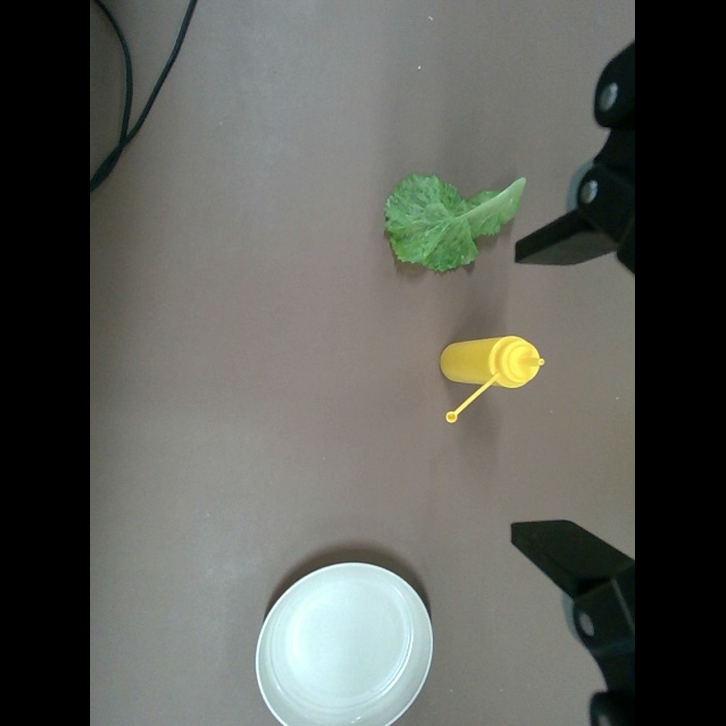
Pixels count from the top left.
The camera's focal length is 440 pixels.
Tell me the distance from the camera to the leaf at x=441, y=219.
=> Approx. 51.2 cm
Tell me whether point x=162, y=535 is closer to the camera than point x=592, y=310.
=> Yes
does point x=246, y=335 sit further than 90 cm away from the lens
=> No
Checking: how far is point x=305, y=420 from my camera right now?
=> Approx. 50.5 cm
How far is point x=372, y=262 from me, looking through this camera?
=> Approx. 52.0 cm
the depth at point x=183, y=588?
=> Approx. 48.1 cm
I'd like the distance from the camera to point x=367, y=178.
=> Approx. 52.1 cm
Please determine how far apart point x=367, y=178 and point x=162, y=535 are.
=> Approx. 46.9 cm
